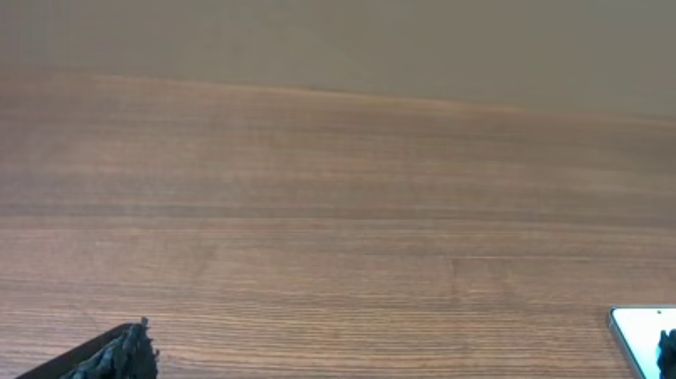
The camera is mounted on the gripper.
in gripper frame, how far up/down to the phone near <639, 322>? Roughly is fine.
Down 17 centimetres.
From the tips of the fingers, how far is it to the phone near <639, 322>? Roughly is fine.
Roughly 30 centimetres.
